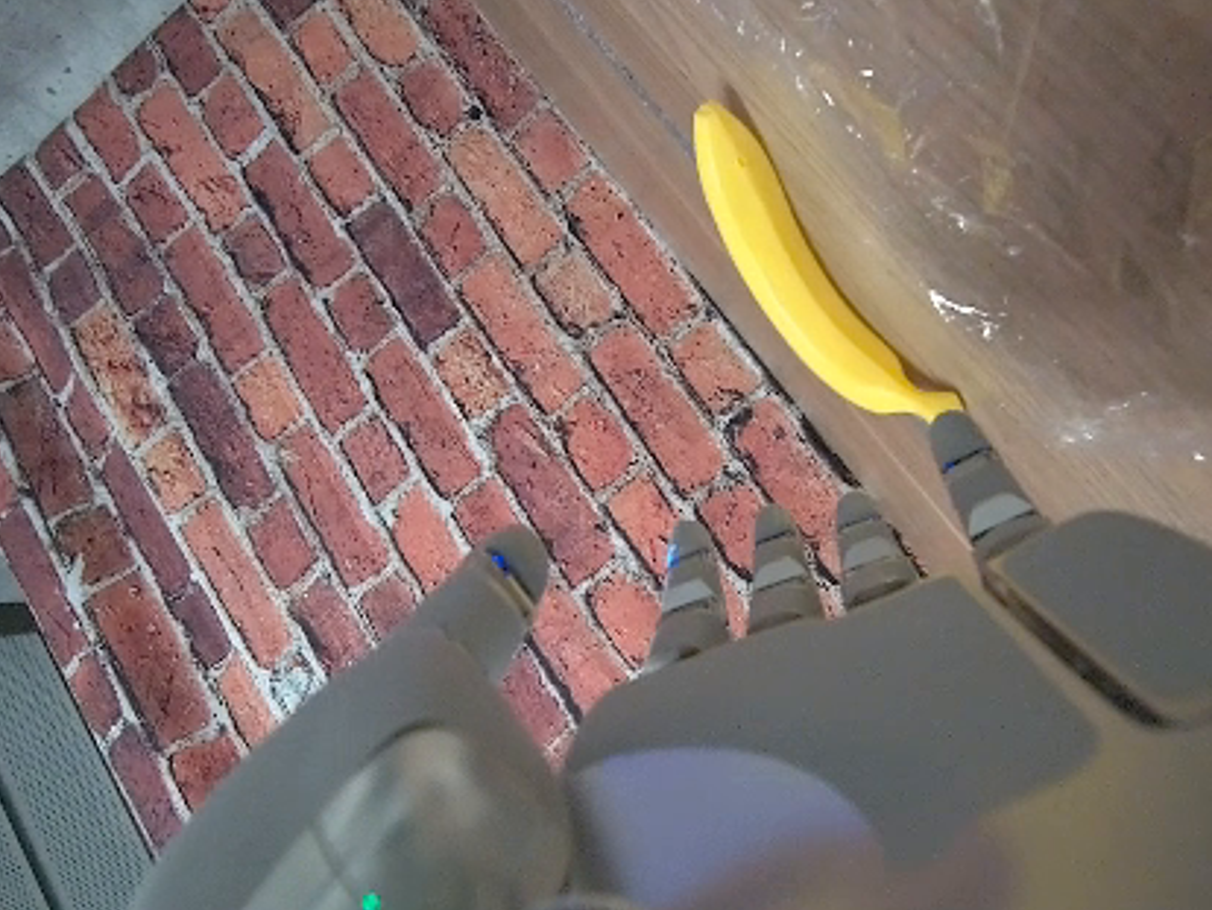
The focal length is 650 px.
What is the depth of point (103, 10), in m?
0.80
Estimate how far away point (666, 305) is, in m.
0.68
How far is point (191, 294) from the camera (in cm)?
77.2
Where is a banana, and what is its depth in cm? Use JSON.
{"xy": [818, 320], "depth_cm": 32.9}
